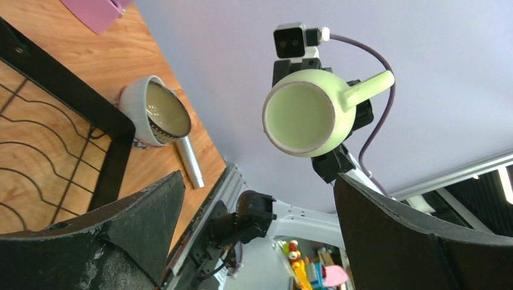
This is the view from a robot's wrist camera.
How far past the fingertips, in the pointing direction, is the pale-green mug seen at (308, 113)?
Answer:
0.061 meters
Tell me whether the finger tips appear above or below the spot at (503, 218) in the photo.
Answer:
above
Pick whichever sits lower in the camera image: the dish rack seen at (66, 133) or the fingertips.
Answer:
the fingertips
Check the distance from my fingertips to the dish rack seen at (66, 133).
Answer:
0.315 meters
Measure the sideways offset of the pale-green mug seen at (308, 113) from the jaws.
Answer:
right by 0.036 meters
